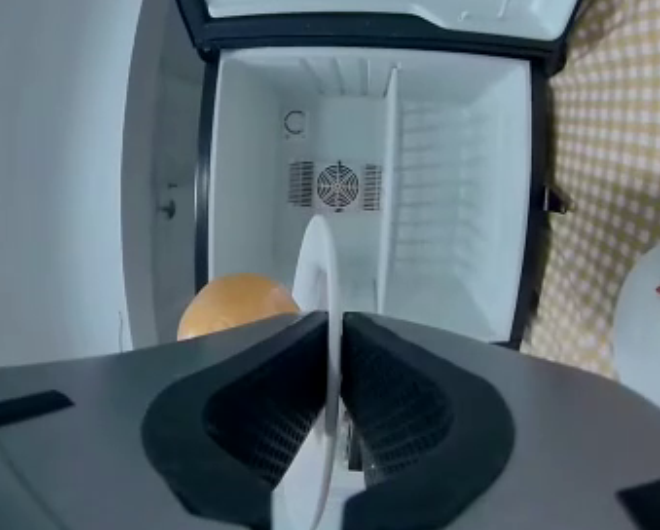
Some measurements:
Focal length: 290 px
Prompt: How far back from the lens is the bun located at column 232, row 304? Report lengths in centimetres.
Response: It's roughly 12 centimetres from the lens.

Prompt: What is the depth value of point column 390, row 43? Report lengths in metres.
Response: The depth is 0.27 metres.

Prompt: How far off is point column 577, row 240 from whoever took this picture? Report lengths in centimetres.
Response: Looks like 30 centimetres.

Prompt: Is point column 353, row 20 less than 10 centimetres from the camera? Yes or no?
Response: no

